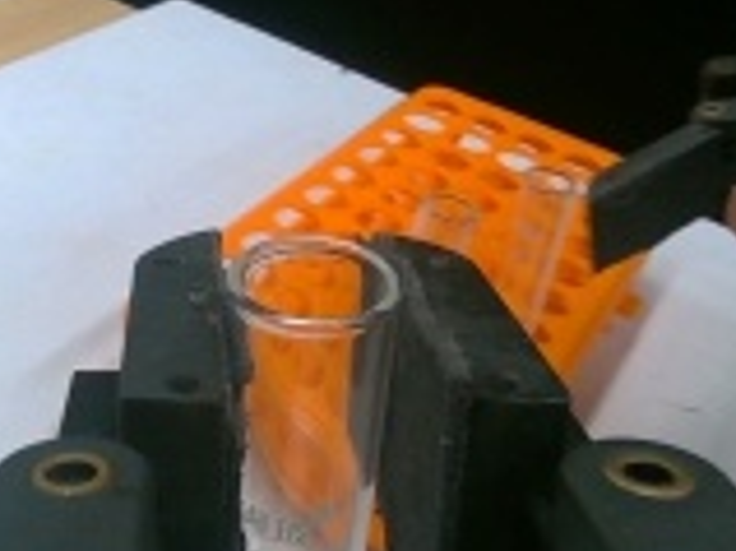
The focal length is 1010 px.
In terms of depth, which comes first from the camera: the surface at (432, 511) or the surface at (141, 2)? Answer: surface at (432, 511)
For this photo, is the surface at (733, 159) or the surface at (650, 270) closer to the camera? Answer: surface at (733, 159)
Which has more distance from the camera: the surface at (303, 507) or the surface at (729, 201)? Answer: surface at (729, 201)
